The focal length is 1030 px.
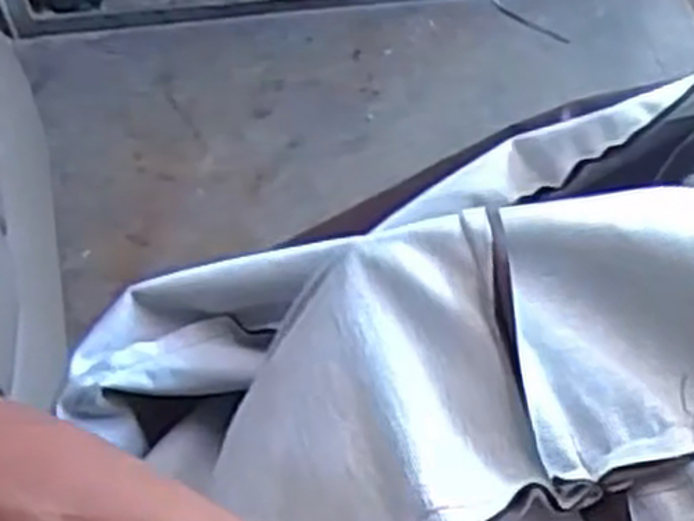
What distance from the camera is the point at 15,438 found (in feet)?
1.188

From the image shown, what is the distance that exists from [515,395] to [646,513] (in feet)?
0.219

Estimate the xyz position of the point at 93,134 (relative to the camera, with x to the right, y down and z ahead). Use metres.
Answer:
(-0.383, -0.195, 1.597)

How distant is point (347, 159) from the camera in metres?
1.553

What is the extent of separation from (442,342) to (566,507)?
9.2 centimetres

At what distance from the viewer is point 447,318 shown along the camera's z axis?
45.8cm

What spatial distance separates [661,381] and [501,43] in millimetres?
1334

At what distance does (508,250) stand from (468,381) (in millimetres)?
67

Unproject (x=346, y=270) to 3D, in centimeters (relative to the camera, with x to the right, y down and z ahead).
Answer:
(0.0, 0.4, 49.3)

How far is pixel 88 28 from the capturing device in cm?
177.0

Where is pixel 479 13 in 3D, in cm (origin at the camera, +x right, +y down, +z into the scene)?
(22.9, -42.8, 173.6)

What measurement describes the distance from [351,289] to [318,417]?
0.203 feet

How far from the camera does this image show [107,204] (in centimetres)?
153.7

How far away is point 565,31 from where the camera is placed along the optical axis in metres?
1.711

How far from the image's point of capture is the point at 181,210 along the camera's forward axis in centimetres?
150.0

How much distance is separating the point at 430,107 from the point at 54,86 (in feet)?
1.932

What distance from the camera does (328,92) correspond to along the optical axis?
163.0 centimetres

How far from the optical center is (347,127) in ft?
5.163
